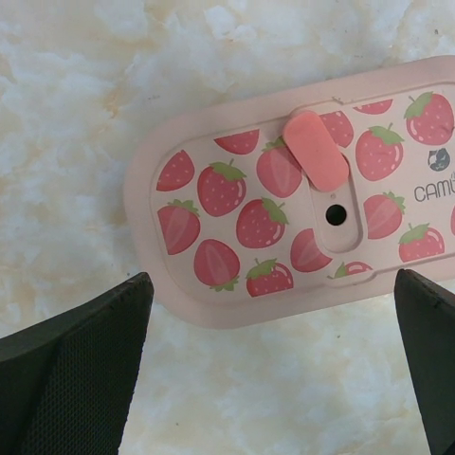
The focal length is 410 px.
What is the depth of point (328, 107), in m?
0.182
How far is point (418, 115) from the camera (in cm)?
18.3
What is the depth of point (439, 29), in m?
0.225
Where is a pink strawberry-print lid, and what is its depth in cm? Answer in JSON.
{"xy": [322, 190], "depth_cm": 18.6}
